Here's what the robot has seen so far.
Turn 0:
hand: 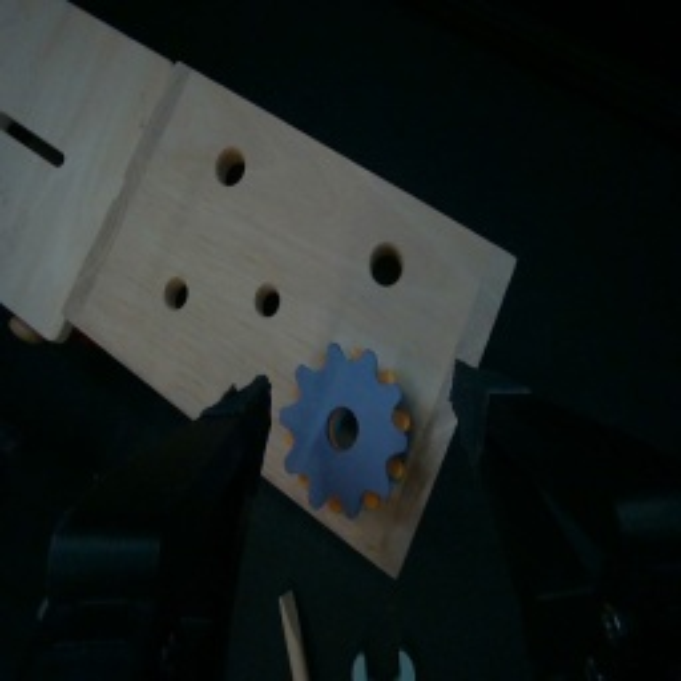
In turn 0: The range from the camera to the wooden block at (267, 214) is 0.218 m.
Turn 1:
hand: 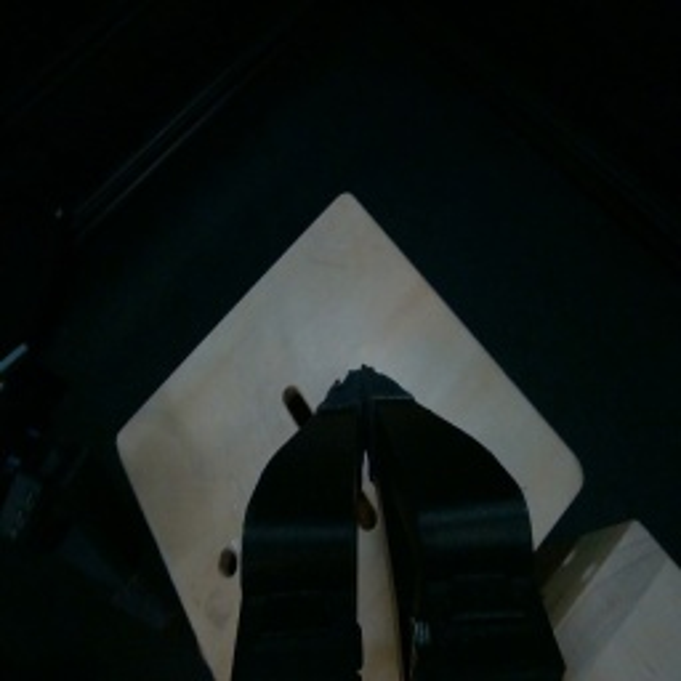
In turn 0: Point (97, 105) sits 0.259 m from the camera.
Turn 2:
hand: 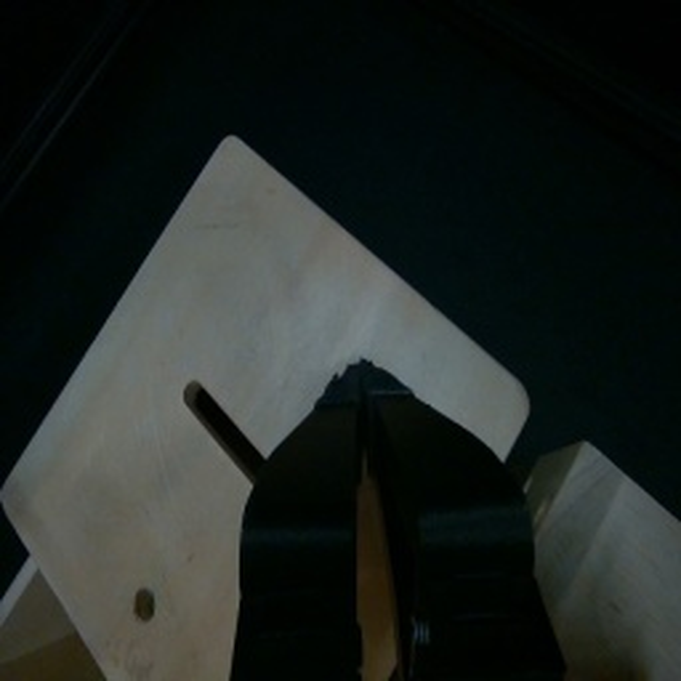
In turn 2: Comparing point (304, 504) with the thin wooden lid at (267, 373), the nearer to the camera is point (304, 504).
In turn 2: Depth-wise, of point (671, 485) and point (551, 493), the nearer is point (551, 493).
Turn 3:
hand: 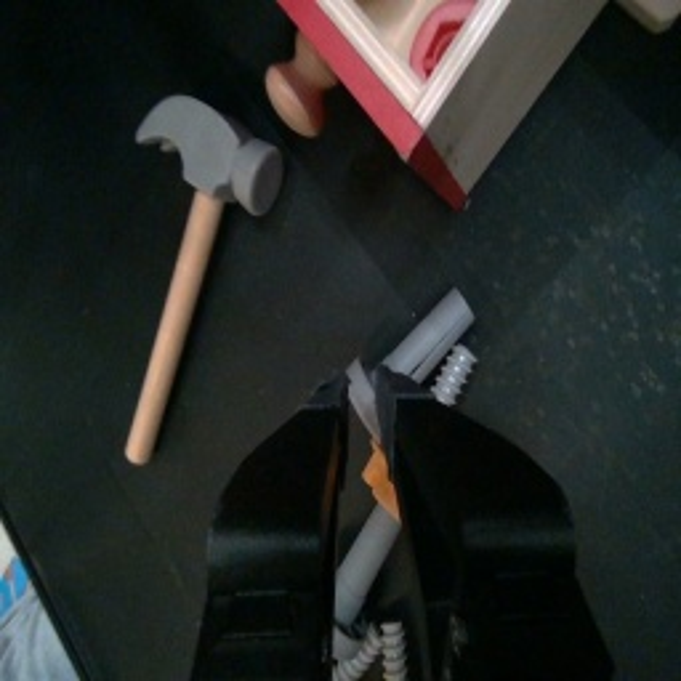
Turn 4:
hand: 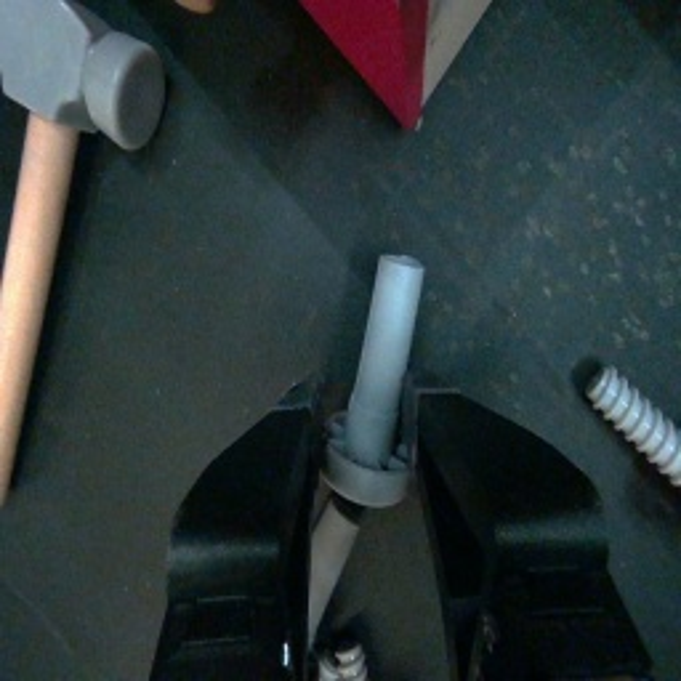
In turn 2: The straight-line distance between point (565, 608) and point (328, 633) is 0.092 m.
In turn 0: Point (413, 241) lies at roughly 0.202 m from the camera.
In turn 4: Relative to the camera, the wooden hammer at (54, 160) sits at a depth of 0.139 m.
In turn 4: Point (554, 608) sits 0.068 m from the camera.
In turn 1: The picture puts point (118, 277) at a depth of 0.442 m.
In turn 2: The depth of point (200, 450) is 0.166 m.
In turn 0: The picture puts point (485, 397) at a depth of 0.120 m.
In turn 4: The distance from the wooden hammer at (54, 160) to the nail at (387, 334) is 0.119 m.
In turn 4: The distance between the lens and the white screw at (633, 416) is 0.136 m.
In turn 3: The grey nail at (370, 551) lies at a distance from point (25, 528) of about 0.273 m.
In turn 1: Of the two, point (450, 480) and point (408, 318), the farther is point (408, 318).
